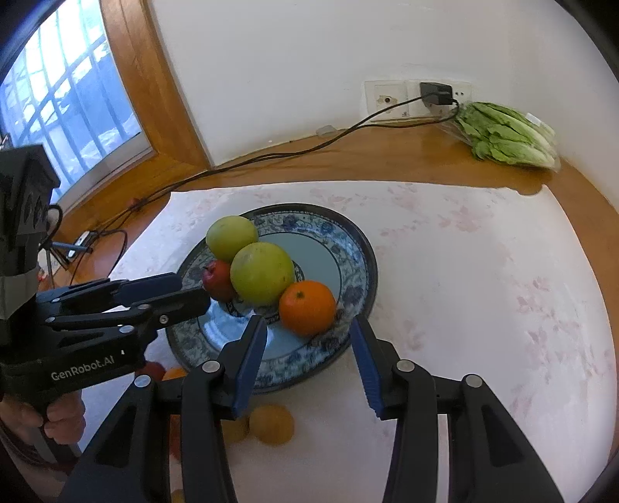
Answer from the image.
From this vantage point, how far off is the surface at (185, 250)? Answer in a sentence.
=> Along the camera's viewing axis, the surface at (185, 250) is 25.3 centimeters out.
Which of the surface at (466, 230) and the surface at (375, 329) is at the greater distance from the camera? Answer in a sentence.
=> As for the surface at (466, 230) and the surface at (375, 329), the farther away is the surface at (466, 230).
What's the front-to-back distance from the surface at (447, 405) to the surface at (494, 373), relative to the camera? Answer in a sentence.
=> Behind the surface at (447, 405), at a greater camera distance, sits the surface at (494, 373), by 4.5 centimeters.
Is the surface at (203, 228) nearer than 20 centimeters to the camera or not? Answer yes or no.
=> No.
